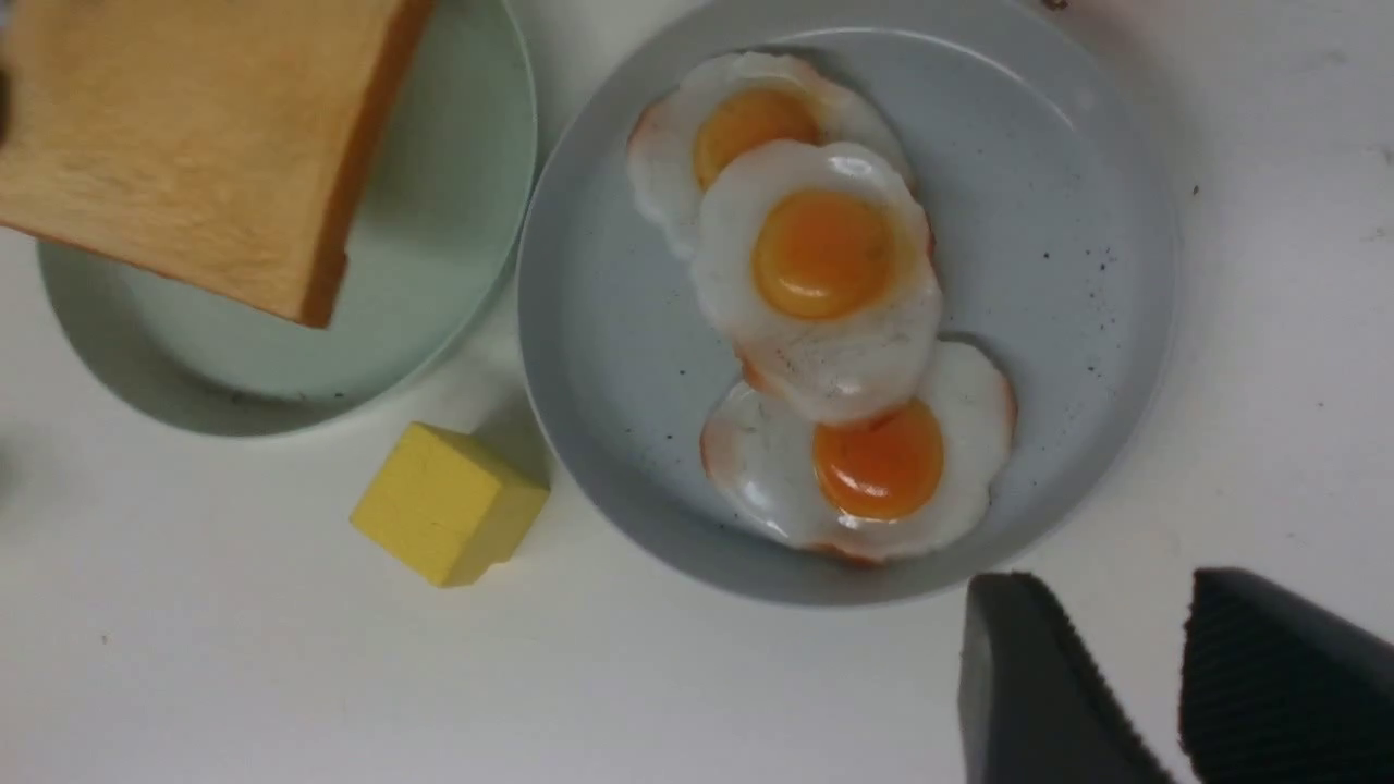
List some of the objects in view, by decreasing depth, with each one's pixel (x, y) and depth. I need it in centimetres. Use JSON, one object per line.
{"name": "light green plate", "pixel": [441, 211], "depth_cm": 33.4}
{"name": "fried egg", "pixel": [730, 106], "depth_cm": 30.6}
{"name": "bread slice", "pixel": [224, 147], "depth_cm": 29.6}
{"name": "gray plate", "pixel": [1051, 208], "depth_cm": 28.9}
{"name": "fried egg", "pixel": [816, 267], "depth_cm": 28.0}
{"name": "yellow cube", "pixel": [448, 507], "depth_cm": 27.9}
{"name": "fried egg", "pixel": [914, 479], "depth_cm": 27.8}

